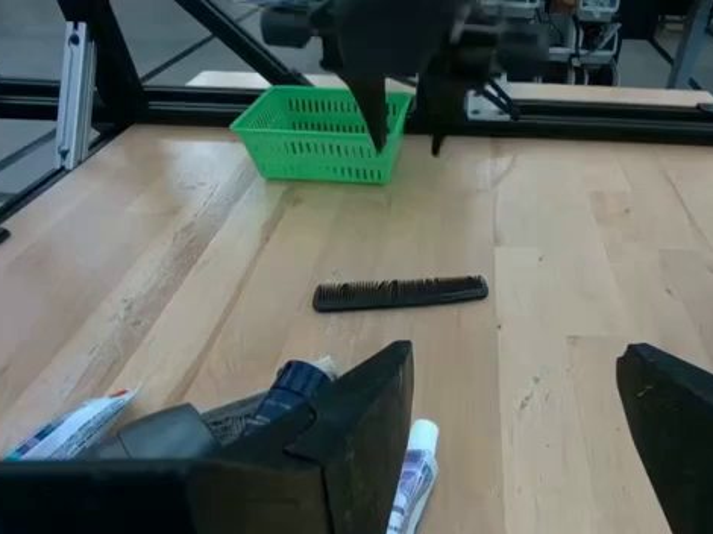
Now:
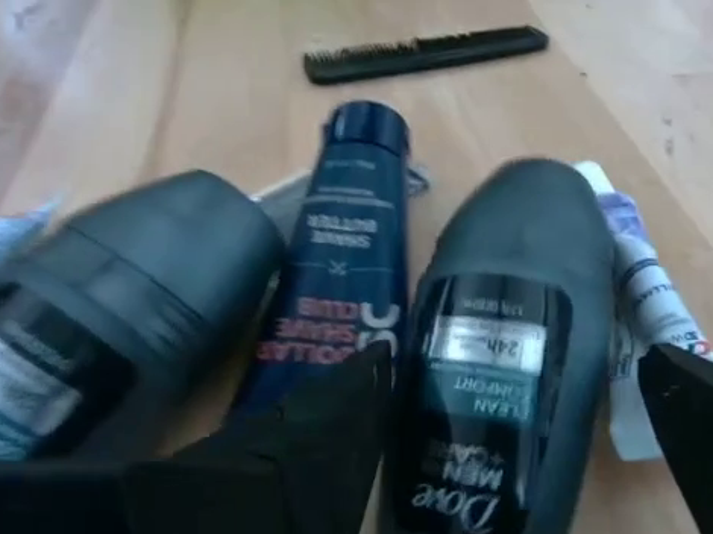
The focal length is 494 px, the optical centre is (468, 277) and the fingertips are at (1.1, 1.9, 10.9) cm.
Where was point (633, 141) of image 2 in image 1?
[499, 393]
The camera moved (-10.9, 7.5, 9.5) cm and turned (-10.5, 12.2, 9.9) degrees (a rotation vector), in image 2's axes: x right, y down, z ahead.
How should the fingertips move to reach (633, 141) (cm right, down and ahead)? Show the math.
Same point in image 1: (499, 393)
Lens distortion: small
With the camera's turn undone = (499, 393) rotated by (10.5, -12.2, -9.9) degrees = (405, 303)
Parallax in x = 405 − 633 = -228 px
Pixels from centre = 405 − 468 = -63 px
Depth = (focal length × move right − pixels from centre × move ahead) ÷ parallax = (494 × (-10.9) − (-63) × 9.5) ÷ (-228) = (-5384.6 − (-598.5)) ÷ (-228) = -4786.1 ÷ (-228) = 21.0 cm
Right of the camera = (x − centre x) × depth ÷ focal length = (633 − 468) × 21.0 ÷ 494 = 7.0 cm
Down from the camera = (y − centre y) × depth ÷ focal length = (141 − 277) × 21.0 ÷ 494 = -5.8 cm
From the fingertips = (right, down, depth) − fingertips = (7.0, -5.8, 21.0) − (1.1, 1.9, 10.9) = (5.9, -7.7, 10.1) cm
Between the fingers? no
